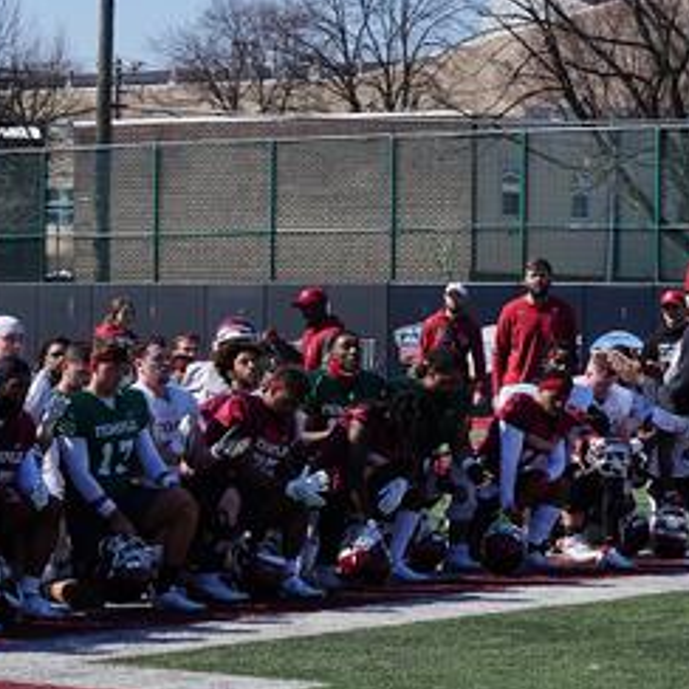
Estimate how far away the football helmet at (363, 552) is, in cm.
1523.8
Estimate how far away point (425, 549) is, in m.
15.992
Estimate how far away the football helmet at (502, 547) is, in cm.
1597.7
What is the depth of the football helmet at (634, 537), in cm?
1678.1
